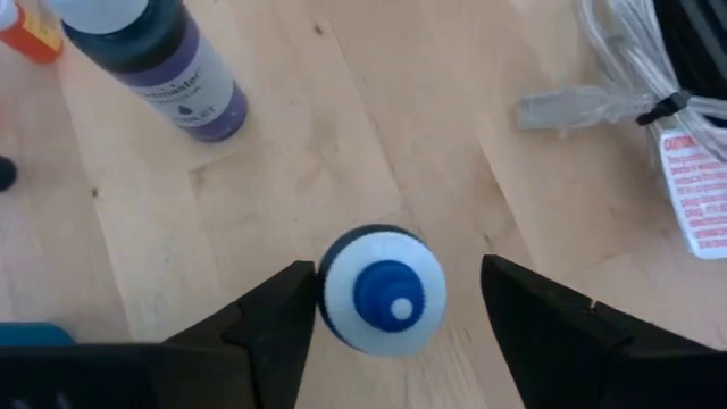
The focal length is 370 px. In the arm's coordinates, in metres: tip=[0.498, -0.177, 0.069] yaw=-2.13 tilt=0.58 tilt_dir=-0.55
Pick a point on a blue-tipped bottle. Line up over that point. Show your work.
Blue-tipped bottle: at (383, 291)
Spot straight below the gripper: (399, 268)
Gap right in the picture ≈ -0.007 m
Gap up in the picture ≈ -0.006 m
Picture right, in the arm's axes = (cos(yaw), sin(yaw)) = (cos(-2.13), sin(-2.13)) = (-0.531, -0.848)
Picture up, in the arm's axes = (-sin(yaw), cos(yaw)) = (0.848, -0.531)
Move = gap right · picture right + gap up · picture up = -0.007 · (-0.531, -0.848) + (-0.006) · (0.848, -0.531) = (-0.001, 0.009) m
Goal = tip + move = (0.498, -0.177) + (-0.001, 0.009) = (0.497, -0.168) m
Distance to move = √((-0.001)² + 0.009²) = 0.009 m
Lined up before moving (within 0.02 m)? 0.009 < 0.02, so yes
